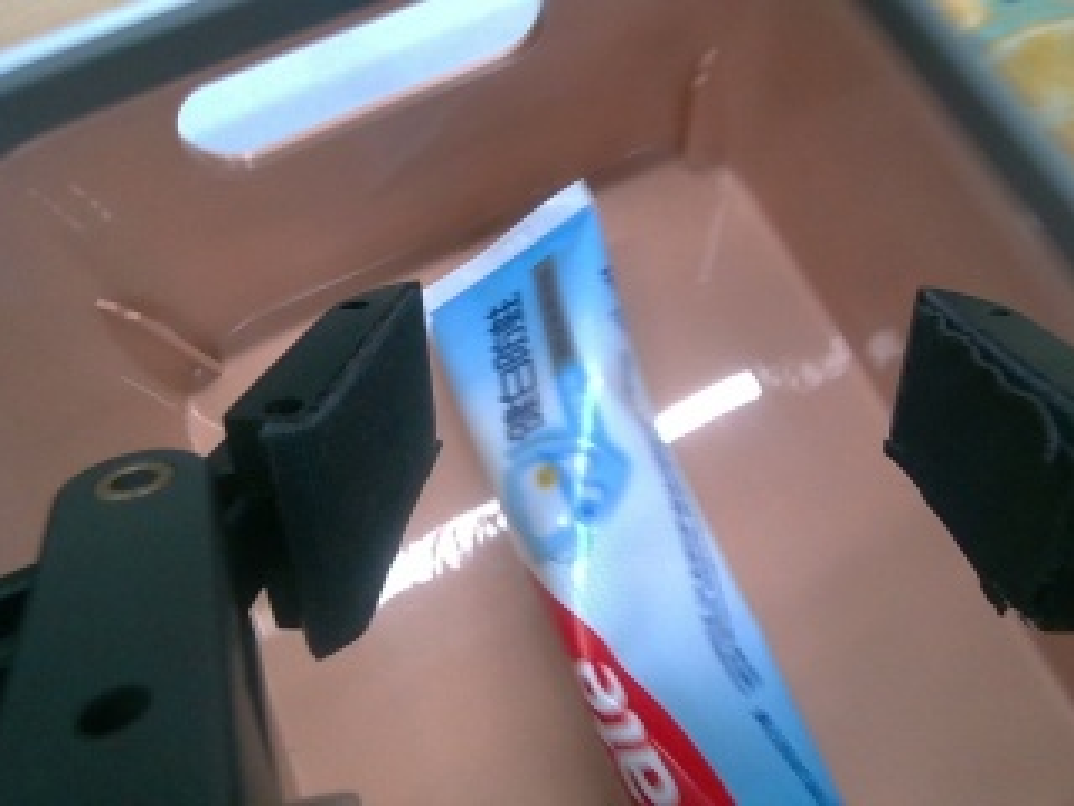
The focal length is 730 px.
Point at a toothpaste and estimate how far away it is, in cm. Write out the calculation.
Location: (682, 693)
Endpoints: (529, 565), (693, 498)
Span in the image = √((693 − 529)² + (565 − 498)²) = 177 px
Physical span ≈ 3.9 cm
Distance = focal length × physical span ÷ span in the image = 730 × 3.9 ÷ 177 = 16.1 cm
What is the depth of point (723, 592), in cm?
16.0
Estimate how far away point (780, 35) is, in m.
0.169
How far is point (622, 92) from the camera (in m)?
0.195
